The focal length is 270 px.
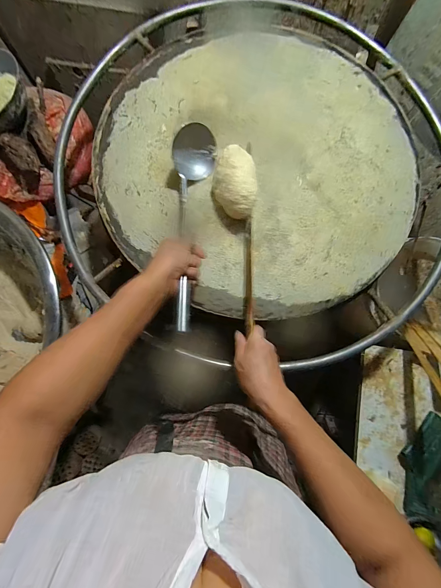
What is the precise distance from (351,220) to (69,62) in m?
1.064

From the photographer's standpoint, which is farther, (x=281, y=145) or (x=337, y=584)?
(x=281, y=145)

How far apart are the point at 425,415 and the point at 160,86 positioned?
3.059 ft

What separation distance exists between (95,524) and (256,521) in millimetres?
123

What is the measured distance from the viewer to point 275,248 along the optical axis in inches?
19.91

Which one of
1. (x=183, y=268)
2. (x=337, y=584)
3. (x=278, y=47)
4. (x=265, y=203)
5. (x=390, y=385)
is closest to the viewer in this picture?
(x=337, y=584)

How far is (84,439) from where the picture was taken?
113.7cm

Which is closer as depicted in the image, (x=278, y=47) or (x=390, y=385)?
(x=278, y=47)

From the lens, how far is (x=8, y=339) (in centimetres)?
68.5

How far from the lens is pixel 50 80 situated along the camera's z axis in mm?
962

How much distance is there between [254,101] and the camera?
55.0 centimetres

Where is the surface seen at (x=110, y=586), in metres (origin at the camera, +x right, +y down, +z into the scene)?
(-0.065, 0.173, 0.161)

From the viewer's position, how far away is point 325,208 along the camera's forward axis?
1.716 feet

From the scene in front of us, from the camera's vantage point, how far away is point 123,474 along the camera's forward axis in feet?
0.781

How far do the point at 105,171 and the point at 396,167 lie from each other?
22.69 inches

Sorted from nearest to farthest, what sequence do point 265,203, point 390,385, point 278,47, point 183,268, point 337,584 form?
point 337,584 < point 183,268 < point 265,203 < point 278,47 < point 390,385

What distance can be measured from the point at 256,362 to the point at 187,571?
24.7cm

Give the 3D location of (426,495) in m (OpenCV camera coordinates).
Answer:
(0.449, 0.439, 0.596)

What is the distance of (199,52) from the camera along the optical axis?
58.0cm

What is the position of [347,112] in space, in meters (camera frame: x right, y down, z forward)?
(0.264, -0.375, 0.564)

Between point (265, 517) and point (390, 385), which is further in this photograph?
point (390, 385)

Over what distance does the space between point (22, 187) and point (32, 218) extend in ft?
0.248

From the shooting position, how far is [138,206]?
51.7 cm
